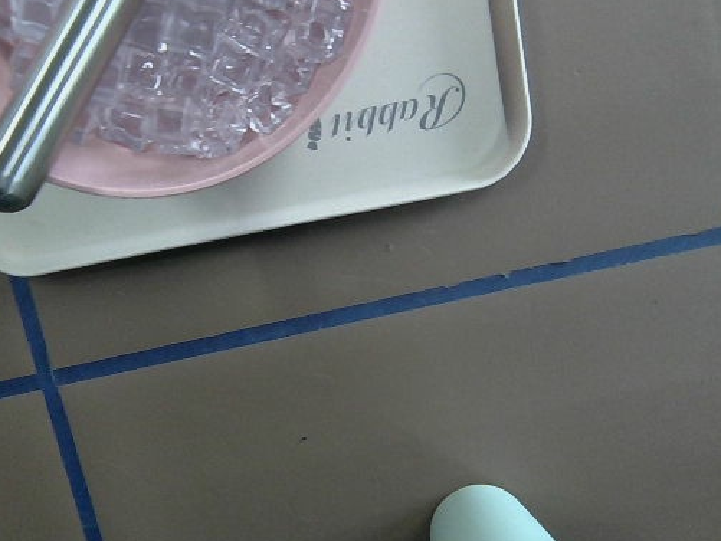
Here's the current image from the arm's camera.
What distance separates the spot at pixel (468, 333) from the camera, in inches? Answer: ~15.2 inches
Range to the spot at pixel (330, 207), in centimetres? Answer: ~36.5 centimetres
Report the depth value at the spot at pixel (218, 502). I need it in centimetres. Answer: ~39.3 centimetres
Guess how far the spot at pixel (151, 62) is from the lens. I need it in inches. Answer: ~11.5 inches
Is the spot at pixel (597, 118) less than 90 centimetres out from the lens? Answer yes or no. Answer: Yes
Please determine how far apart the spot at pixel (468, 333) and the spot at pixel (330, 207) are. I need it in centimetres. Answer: ~10.7 centimetres
